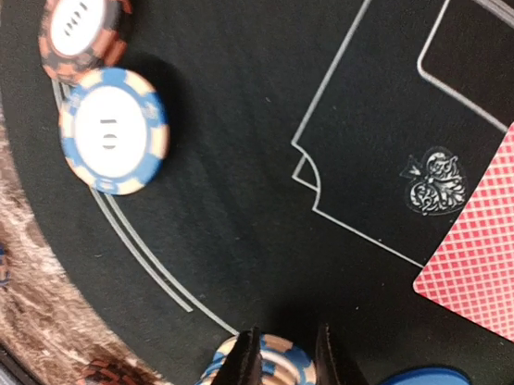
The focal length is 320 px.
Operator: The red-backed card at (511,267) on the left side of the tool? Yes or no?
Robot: no
